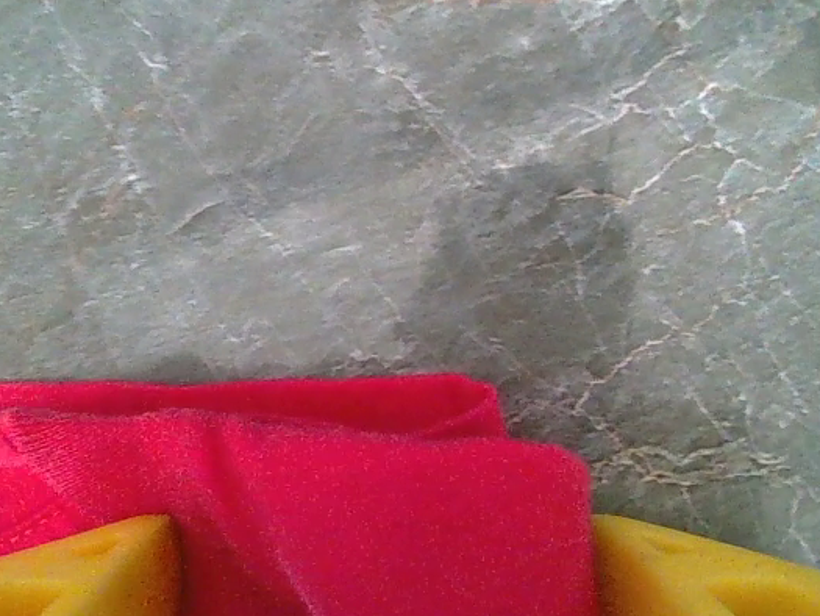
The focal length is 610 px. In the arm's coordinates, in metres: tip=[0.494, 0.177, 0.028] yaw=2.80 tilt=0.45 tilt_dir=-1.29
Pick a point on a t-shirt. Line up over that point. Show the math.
T-shirt: pixel (388, 538)
Where the gripper would land: (380, 543)
Offset right in the picture ≈ 0.004 m
Offset up in the picture ≈ 0.007 m
Picture right, in the arm's axes = (cos(yaw), sin(yaw)) = (cos(2.80), sin(2.80)) = (-0.942, 0.335)
Picture up, in the arm's axes = (-sin(yaw), cos(yaw)) = (-0.335, -0.942)
Move = offset right * picture right + offset up * picture up = 0.004 * (-0.942, 0.335) + 0.007 * (-0.335, -0.942) = (-0.006, -0.005) m
Target = tip + move = (0.494, 0.177) + (-0.006, -0.005) = (0.488, 0.172) m
Distance to move = sqrt((-0.006)^2 + (-0.005)^2) = 0.008 m
Lined up before the move (within 0.02 m)? 0.008 < 0.02, so yes
